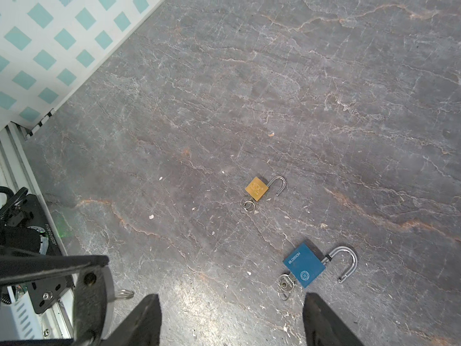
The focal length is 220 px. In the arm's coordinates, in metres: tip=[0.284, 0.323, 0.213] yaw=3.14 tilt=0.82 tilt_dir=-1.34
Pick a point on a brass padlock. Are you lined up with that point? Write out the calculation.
Brass padlock: at (257, 189)
Going straight down, the gripper lands at: (267, 278)
Offset right in the image ≈ -0.006 m
Offset up in the image ≈ 0.109 m
Image right, in the arm's axes = (cos(yaw), sin(yaw)) = (cos(3.14), sin(3.14)) = (-1.000, 0.002)
Image up, in the arm's axes = (-sin(yaw), cos(yaw)) = (-0.002, -1.000)
Move = offset right × image right + offset up × image up = -0.006 × (-1.000, 0.002) + 0.109 × (-0.002, -1.000) = (0.006, -0.109) m
New position = tip + move = (0.284, 0.323) + (0.006, -0.109) = (0.290, 0.214) m
Length of the move = √(0.006² + (-0.109)²) = 0.109 m
Lined up (within 0.02 m)? 0.109 ≥ 0.02, so no
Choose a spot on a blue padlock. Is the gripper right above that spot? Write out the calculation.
Blue padlock: at (304, 265)
Going straight down, the gripper lands at: (267, 278)
Offset right in the image ≈ 0.047 m
Offset up in the image ≈ 0.015 m
Image right, in the arm's axes = (cos(yaw), sin(yaw)) = (cos(3.14), sin(3.14)) = (-1.000, 0.002)
Image up, in the arm's axes = (-sin(yaw), cos(yaw)) = (-0.002, -1.000)
Move = offset right × image right + offset up × image up = 0.047 × (-1.000, 0.002) + 0.015 × (-0.002, -1.000) = (-0.047, -0.015) m
New position = tip + move = (0.284, 0.323) + (-0.047, -0.015) = (0.237, 0.308) m
Length of the move = √((-0.047)² + (-0.015)²) = 0.049 m
Lined up (within 0.02 m)? 0.049 ≥ 0.02, so no
